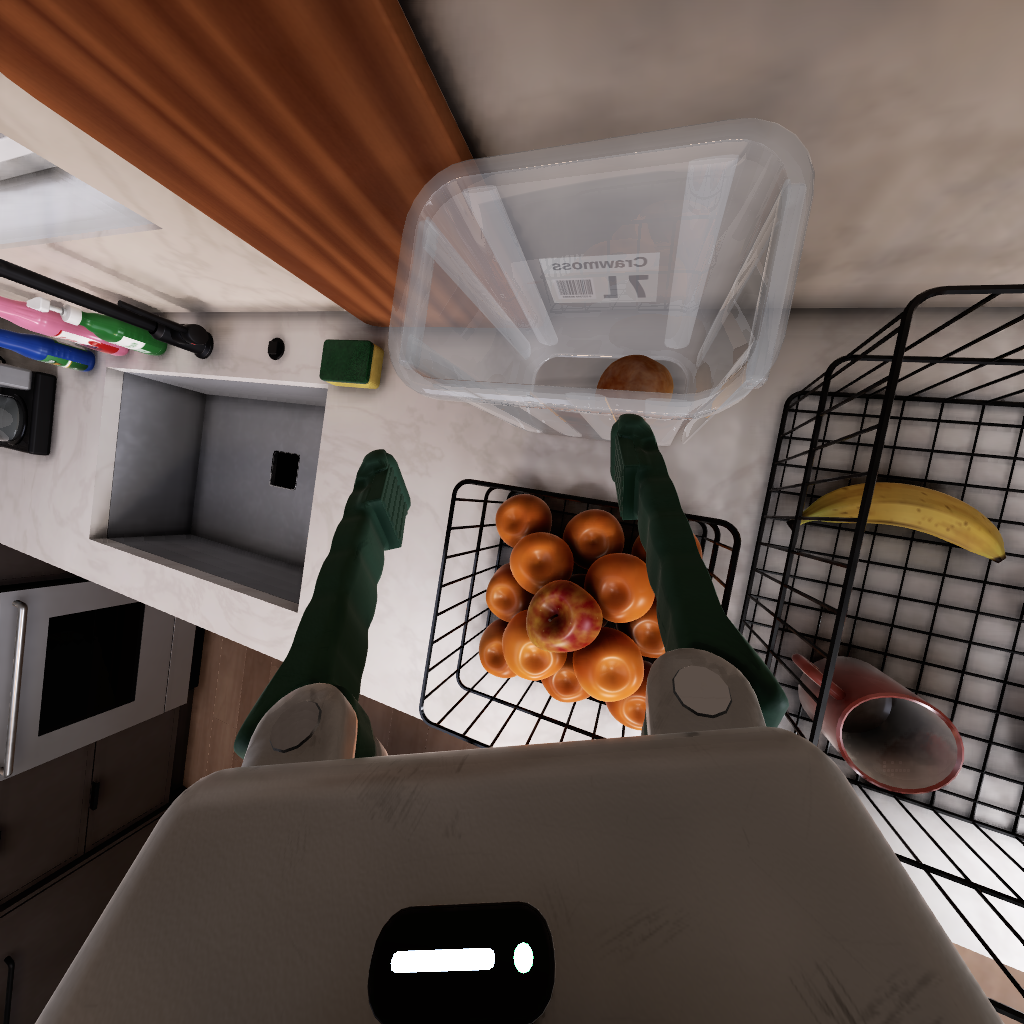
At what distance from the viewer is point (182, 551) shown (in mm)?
891

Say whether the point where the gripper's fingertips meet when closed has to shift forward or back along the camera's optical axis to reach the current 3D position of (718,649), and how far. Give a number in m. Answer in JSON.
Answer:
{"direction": "back", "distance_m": 0.101}

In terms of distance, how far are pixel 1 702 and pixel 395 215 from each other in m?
2.29

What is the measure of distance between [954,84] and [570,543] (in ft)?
1.26

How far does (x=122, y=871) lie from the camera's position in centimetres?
186.1

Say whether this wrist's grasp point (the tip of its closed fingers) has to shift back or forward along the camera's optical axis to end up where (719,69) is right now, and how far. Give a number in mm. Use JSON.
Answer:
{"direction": "forward", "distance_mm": 30}

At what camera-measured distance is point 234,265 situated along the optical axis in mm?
523

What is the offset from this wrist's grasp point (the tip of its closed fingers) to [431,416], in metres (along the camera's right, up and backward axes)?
(-0.119, 0.123, -0.386)

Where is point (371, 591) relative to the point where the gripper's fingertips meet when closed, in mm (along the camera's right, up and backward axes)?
(-43, -49, 52)

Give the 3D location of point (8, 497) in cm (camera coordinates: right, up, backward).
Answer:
(-135.2, 3.9, -99.5)

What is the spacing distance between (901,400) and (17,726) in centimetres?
269.5

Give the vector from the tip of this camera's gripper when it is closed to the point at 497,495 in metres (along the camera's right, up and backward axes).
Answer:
(-0.017, 0.001, -0.351)

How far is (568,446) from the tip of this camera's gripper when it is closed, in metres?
0.33

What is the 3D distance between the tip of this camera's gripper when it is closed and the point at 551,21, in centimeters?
24.1

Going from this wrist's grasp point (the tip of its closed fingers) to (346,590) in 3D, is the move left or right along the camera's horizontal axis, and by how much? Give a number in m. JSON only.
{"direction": "left", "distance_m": 0.045}

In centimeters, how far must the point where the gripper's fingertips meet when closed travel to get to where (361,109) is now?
25.9

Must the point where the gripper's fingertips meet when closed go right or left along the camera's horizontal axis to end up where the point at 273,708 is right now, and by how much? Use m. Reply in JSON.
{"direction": "left", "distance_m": 0.045}

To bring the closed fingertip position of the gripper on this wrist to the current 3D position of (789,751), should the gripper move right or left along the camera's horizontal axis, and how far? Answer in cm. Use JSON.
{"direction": "right", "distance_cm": 4.0}

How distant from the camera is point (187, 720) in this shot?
2119 millimetres

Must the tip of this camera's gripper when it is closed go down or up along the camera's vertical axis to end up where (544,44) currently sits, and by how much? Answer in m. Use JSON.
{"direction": "up", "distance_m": 0.240}
